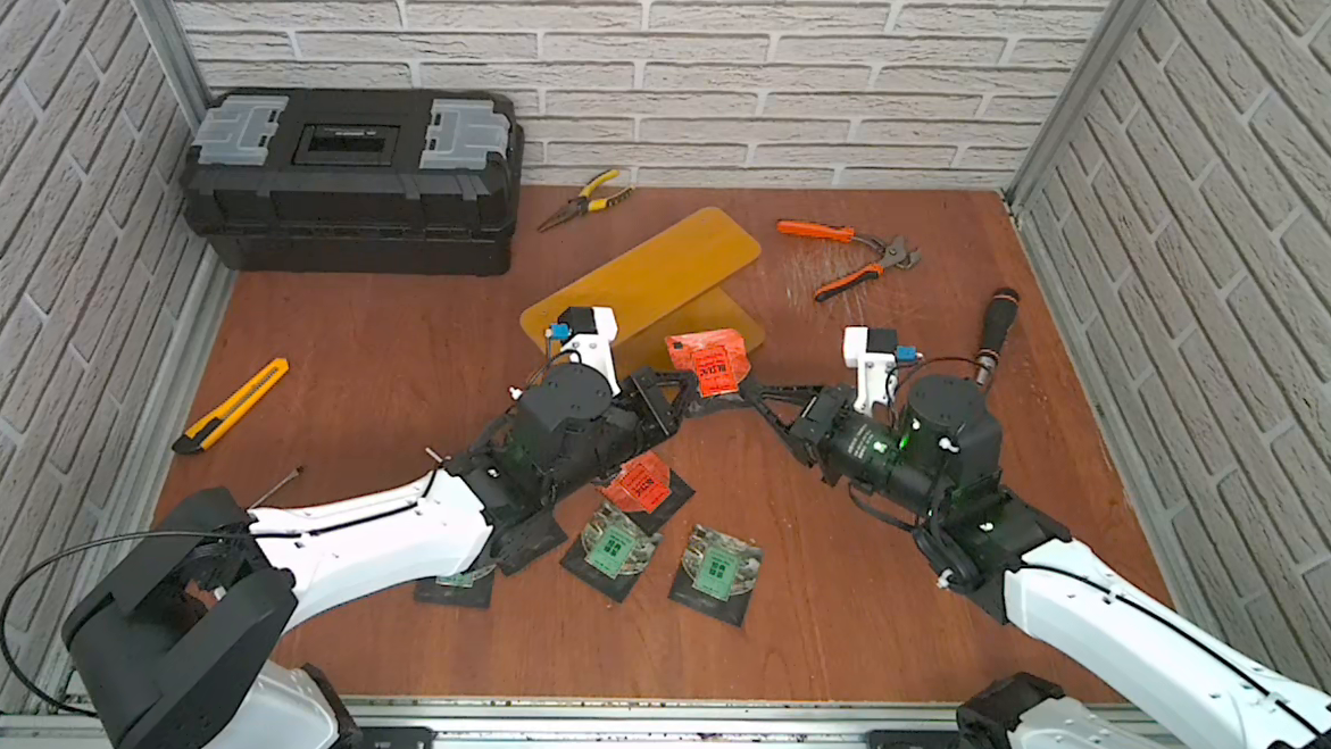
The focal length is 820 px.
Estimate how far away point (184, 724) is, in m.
0.43
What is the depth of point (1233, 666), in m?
0.48
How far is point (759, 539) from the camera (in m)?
0.90
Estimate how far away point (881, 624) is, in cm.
84.7
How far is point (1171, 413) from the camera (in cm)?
95.1
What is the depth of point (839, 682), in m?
0.81
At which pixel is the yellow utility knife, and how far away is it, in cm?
(232, 404), 98.6 cm
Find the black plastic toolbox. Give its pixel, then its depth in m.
(425, 183), 1.003 m
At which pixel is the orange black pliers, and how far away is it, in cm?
(895, 255), 114.5 cm
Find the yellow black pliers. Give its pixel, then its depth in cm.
(565, 213), 119.8 cm
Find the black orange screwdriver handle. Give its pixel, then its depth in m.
(1001, 307), 1.081 m
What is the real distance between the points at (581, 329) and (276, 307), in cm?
52.8
